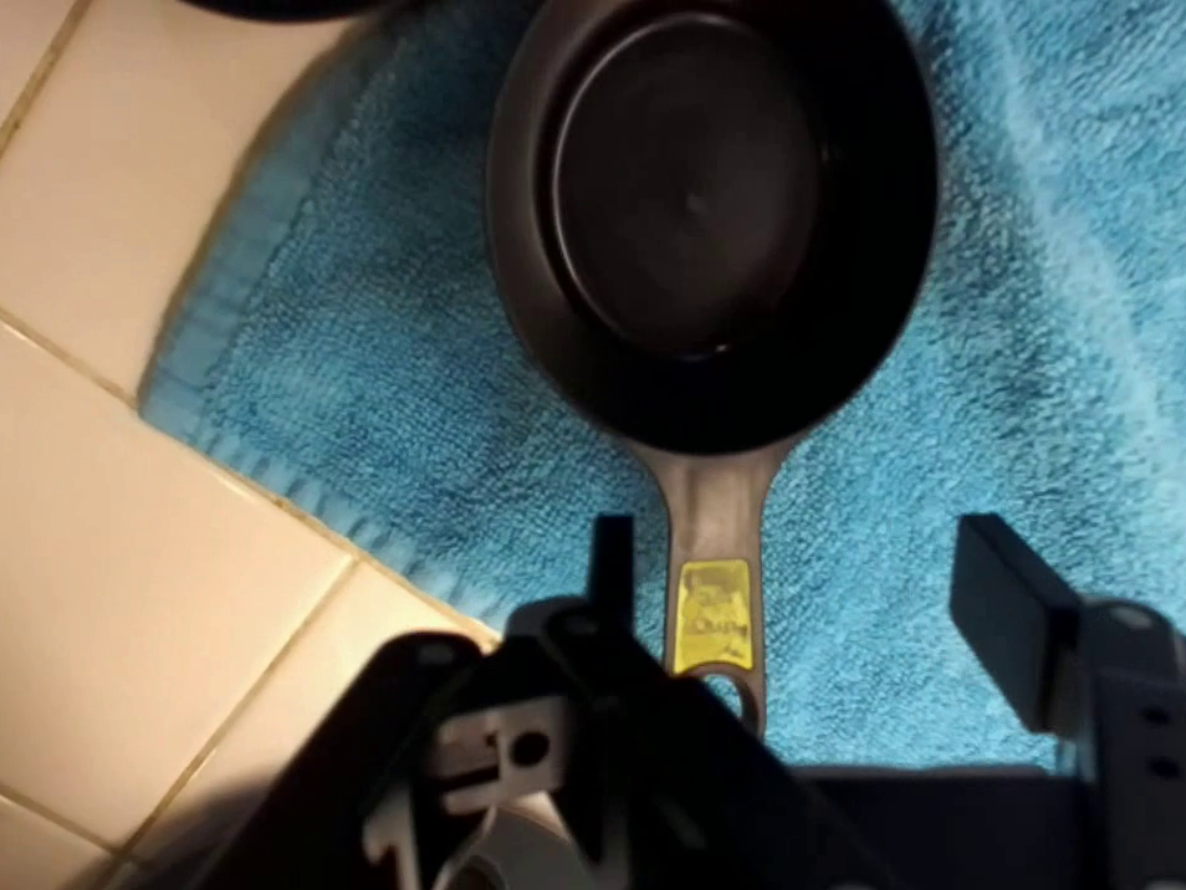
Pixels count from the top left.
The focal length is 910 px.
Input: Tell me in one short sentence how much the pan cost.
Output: I can't tell what the pan cost from this photo.
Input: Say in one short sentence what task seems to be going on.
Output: A gripper seems to be reaching for the handle of a dark pan lying on a towel.
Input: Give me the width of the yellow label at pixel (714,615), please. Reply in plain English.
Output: The width of the yellow label at pixel (714,615) is 1.5 centimeters.
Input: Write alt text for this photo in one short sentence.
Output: A dark measuring cup or small pan with a yellow label on its handle rests on a blue towel over cream tiles, with a black gripper in the foreground.
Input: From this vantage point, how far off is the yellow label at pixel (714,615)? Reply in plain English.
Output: Measured from the camera, the yellow label at pixel (714,615) is 17.8 centimeters away.
